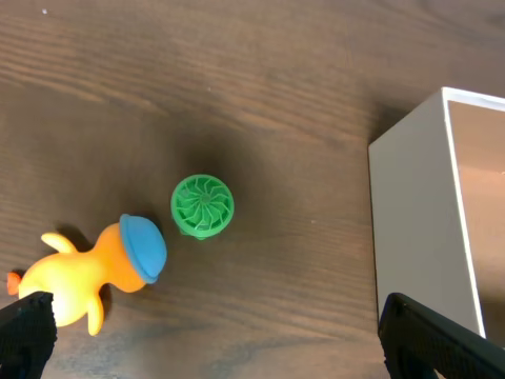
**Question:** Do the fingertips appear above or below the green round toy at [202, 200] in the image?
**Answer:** Below.

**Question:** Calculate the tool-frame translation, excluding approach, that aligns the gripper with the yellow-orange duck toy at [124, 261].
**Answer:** Left 2.4 in / down 3.2 in.

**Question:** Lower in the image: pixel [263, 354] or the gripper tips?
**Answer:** Pixel [263, 354].

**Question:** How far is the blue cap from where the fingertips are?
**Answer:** 6.2 in.

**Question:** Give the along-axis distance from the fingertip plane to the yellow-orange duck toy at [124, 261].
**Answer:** 4.9 in.

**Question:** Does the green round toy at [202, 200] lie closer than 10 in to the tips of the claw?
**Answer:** Yes.

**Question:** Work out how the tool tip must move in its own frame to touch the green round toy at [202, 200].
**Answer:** Left 0.3 in / down 2.2 in / forward 6.8 in.

